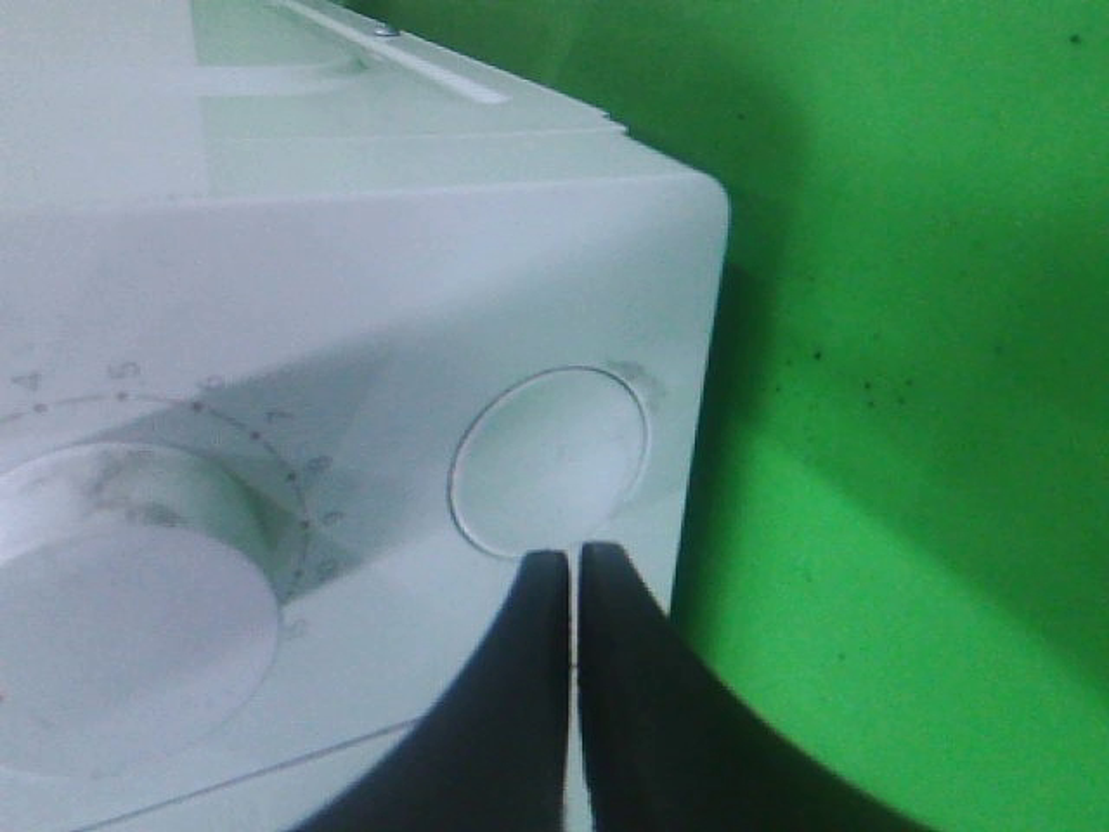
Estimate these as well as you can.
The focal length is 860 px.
The range from the camera to the round button @ (551, 460) is 13 centimetres.
The width across the round button @ (551, 460) works out to 3 centimetres.
